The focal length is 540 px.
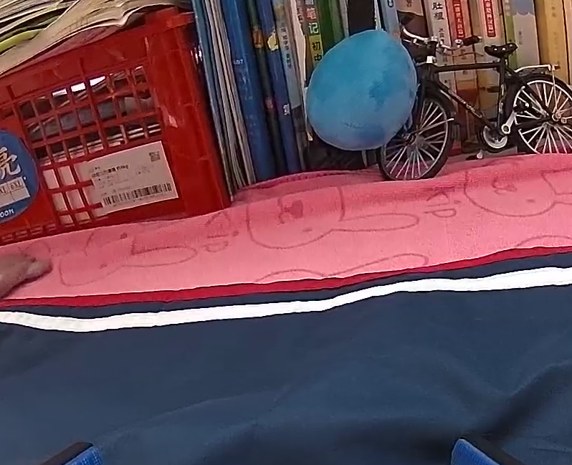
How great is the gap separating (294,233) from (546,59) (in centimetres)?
24.2

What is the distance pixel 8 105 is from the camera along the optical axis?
33.4cm

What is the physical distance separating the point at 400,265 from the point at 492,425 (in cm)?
12.7

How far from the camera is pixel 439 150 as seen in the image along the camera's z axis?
32.1cm

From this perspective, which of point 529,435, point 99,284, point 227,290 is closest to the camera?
point 529,435

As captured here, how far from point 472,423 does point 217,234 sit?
0.206 meters

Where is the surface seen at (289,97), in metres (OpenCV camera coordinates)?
(0.003, -0.088, 0.339)

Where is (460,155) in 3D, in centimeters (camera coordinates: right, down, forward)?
(11.7, -5.5, 34.8)

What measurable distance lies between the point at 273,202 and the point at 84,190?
5.46 inches

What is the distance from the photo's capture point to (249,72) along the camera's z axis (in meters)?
0.333

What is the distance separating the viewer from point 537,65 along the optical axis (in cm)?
35.9

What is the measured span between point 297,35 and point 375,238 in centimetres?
14.0

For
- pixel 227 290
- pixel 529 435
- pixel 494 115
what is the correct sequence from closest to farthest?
pixel 529 435 < pixel 227 290 < pixel 494 115

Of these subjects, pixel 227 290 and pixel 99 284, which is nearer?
pixel 227 290

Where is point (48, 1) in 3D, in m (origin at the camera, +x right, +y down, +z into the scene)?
(-0.125, -0.130, 0.252)

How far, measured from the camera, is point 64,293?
292 millimetres

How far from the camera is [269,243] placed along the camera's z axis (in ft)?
0.947

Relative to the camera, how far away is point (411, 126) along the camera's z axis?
1.073 feet

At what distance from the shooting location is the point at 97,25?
241mm

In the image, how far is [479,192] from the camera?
0.300 metres

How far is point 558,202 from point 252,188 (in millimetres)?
194

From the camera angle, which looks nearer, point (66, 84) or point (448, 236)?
point (448, 236)

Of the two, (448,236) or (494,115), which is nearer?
(448,236)
